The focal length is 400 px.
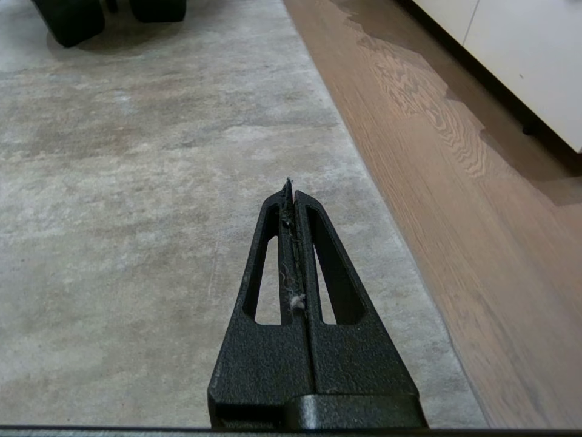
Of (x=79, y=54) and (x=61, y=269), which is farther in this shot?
(x=79, y=54)

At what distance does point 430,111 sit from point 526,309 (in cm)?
70.4

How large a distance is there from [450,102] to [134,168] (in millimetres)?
1036

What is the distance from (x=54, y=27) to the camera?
1.455 m

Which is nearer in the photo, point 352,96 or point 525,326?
point 525,326

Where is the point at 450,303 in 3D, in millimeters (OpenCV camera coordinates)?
(333, 180, 849)

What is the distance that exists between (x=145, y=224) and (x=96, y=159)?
12.51 inches

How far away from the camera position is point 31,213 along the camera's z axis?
0.960m

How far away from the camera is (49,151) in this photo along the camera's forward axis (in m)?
1.119

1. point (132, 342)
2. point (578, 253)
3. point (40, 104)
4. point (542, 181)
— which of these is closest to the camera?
point (132, 342)

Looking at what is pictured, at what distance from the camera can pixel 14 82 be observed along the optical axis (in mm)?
1362

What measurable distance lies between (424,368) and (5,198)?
110.5 centimetres

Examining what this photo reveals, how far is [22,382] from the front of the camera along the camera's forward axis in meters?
0.693

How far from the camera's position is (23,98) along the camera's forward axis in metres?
1.300

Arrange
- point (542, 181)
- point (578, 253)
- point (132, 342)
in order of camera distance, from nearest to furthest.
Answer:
point (132, 342), point (578, 253), point (542, 181)

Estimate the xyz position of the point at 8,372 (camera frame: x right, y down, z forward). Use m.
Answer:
(-0.550, 0.301, 0.703)

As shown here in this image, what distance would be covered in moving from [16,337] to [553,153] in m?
1.450

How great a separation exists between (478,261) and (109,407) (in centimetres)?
83.0

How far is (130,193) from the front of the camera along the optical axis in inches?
40.05

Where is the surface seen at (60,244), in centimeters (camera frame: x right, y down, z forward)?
(-56.3, 6.4, 89.9)

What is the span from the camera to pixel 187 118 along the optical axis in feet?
4.073

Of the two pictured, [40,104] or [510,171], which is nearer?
[510,171]

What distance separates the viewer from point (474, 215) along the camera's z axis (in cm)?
101.3
